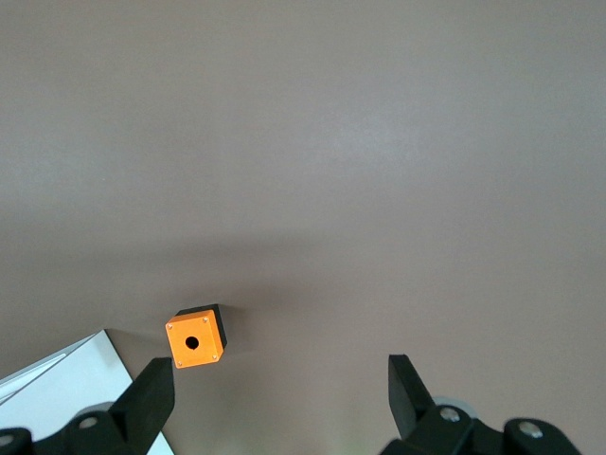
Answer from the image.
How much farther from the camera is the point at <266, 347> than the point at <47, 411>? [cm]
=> 17.6
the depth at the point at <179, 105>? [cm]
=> 59.8
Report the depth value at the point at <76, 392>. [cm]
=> 52.9
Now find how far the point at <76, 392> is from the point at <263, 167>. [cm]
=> 43.9
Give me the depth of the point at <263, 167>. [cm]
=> 60.8
